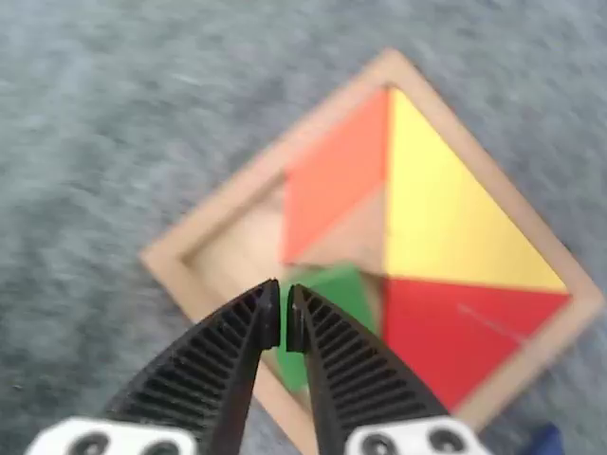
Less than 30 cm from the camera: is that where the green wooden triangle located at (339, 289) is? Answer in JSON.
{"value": true}
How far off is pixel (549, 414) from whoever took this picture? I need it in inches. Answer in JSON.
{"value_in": 6.4}
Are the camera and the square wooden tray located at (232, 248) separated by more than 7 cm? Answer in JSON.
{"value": true}
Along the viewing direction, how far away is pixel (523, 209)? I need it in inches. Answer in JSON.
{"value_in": 6.3}
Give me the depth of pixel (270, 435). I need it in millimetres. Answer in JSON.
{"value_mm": 156}
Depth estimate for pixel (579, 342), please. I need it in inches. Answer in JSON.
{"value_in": 6.5}
